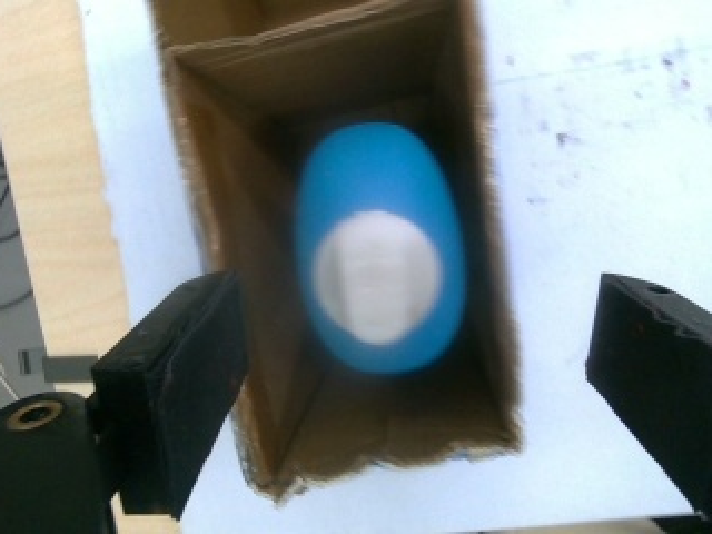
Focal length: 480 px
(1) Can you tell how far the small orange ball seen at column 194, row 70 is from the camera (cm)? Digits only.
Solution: Small orange ball not found.
(2) Checking: how far is the box seen at column 232, row 167 from my camera right now (cm)? Digits only.
Solution: 19.6
(3) So how far away from us is pixel column 163, row 154 in this picture (cm)? Digits only.
Solution: 33.5
